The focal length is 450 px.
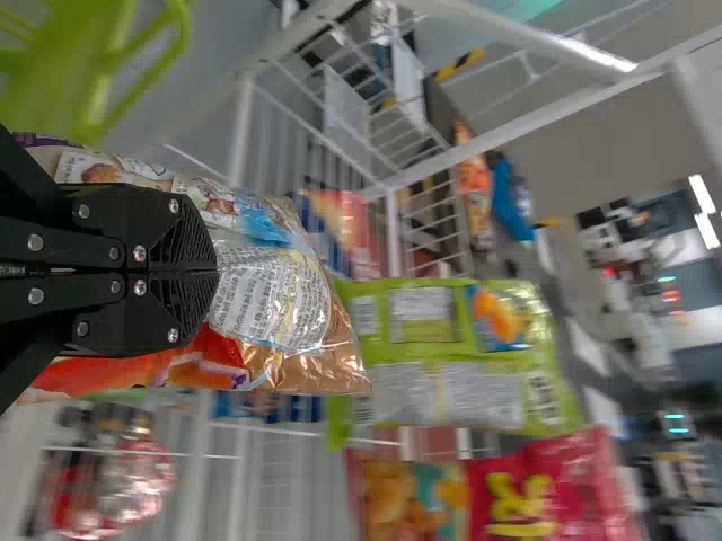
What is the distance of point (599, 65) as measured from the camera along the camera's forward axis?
444 mm

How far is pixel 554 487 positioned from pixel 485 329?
13.6 centimetres

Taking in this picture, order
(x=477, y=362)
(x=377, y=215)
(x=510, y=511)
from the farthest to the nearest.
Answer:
(x=377, y=215) → (x=477, y=362) → (x=510, y=511)

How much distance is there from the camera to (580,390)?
477.6 cm

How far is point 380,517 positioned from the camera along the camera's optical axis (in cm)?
36.2

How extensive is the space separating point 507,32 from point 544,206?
209.1cm

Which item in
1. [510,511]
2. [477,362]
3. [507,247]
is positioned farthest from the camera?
[507,247]

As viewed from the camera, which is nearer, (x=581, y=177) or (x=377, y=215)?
(x=377, y=215)

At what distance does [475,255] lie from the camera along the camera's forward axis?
1381mm

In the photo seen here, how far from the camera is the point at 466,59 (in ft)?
7.64

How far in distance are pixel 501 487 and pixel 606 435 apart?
96 mm

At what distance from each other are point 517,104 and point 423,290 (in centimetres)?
180.1

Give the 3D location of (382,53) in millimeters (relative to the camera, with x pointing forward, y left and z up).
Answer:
(2801, -107, 1362)

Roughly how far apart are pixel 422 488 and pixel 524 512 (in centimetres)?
7.9

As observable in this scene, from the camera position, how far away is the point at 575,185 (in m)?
2.16

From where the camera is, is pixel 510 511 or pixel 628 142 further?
pixel 628 142

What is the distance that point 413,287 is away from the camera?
0.42m

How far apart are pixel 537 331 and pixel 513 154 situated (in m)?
1.76

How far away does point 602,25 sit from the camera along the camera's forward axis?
5.990ft

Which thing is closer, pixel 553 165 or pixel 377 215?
pixel 377 215

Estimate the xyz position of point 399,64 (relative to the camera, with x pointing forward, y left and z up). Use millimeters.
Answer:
(2175, -166, 1001)

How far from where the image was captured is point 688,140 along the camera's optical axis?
1.86 m

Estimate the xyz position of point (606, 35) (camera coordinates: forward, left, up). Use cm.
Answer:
(180.5, -98.5, 95.7)
